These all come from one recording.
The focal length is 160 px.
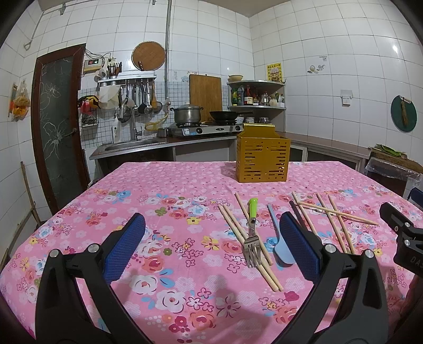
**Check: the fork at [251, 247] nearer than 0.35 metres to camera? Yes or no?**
yes

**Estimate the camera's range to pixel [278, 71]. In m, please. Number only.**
1.769

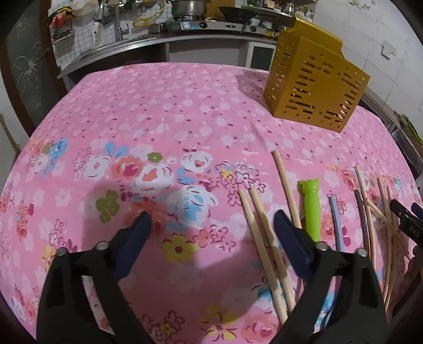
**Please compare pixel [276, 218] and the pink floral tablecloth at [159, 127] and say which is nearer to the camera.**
pixel [276, 218]

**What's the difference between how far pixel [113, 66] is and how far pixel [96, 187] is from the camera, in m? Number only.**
0.528

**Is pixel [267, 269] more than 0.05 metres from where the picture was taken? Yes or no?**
yes

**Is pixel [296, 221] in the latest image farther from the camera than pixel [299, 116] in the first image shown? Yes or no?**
no

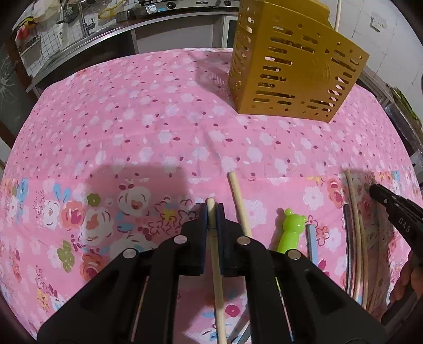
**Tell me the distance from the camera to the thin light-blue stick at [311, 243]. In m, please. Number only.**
0.113

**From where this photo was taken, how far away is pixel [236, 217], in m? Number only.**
0.126

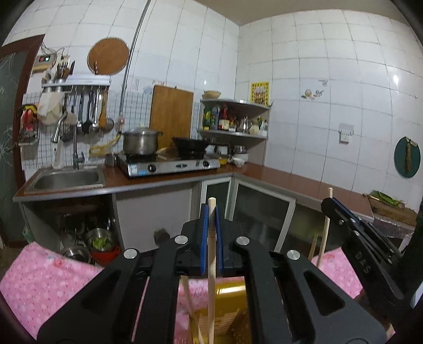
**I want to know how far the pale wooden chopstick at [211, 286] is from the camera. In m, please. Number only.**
0.099

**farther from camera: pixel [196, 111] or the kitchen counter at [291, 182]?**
pixel [196, 111]

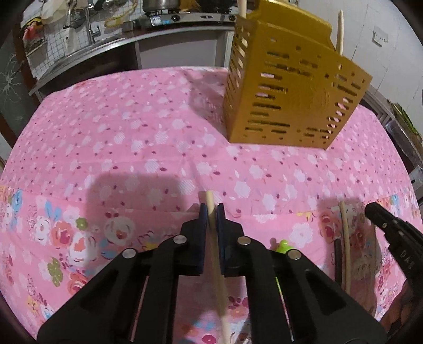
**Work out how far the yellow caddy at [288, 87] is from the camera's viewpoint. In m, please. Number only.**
0.121

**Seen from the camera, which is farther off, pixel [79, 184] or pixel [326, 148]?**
pixel [326, 148]

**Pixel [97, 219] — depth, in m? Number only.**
0.118

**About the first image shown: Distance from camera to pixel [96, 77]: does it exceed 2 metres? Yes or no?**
no

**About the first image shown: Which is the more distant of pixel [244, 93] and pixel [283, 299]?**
pixel [244, 93]

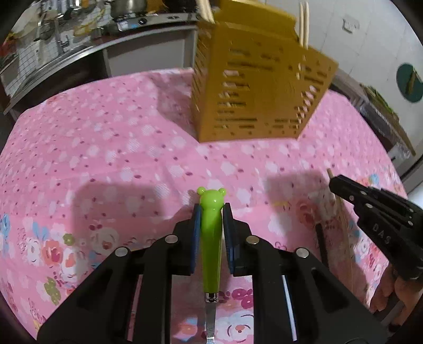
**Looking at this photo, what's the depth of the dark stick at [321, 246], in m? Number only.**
0.131

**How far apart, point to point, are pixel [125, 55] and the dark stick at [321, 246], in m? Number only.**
1.070

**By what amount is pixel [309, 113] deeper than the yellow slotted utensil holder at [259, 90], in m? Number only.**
0.040

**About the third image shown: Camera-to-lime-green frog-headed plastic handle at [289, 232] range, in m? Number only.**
0.108

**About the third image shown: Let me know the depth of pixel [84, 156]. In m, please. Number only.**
0.140

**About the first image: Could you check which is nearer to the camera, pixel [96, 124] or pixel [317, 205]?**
pixel [317, 205]

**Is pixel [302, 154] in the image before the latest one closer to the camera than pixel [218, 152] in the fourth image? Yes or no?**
yes

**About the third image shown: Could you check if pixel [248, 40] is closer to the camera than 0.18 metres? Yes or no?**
yes

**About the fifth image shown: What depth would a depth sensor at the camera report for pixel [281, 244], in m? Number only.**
0.118

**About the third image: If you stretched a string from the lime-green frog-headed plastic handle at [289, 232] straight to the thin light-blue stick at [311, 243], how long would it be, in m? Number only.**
0.033

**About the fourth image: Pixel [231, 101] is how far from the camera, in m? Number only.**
1.500

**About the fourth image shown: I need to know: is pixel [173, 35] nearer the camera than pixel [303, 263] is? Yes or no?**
no

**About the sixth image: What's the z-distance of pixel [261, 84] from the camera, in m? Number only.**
0.134

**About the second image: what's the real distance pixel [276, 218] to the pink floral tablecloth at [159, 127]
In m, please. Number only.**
0.161

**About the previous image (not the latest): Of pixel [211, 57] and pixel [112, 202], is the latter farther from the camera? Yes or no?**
no

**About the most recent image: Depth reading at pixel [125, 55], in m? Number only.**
0.652

